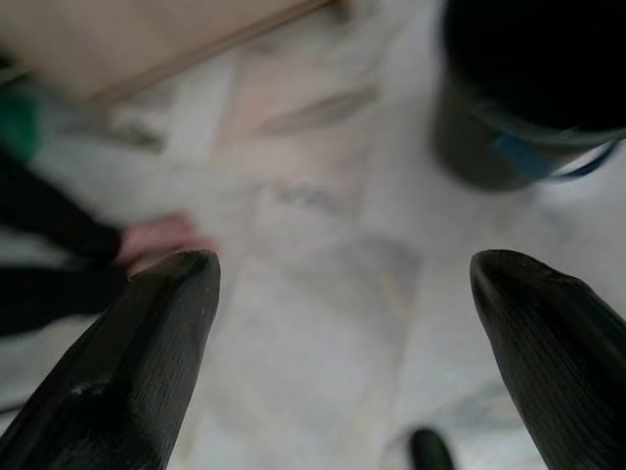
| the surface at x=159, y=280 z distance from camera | 76 mm. |
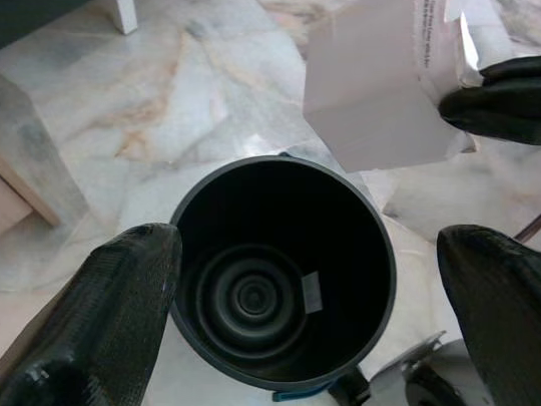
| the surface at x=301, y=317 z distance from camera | 760 mm. |
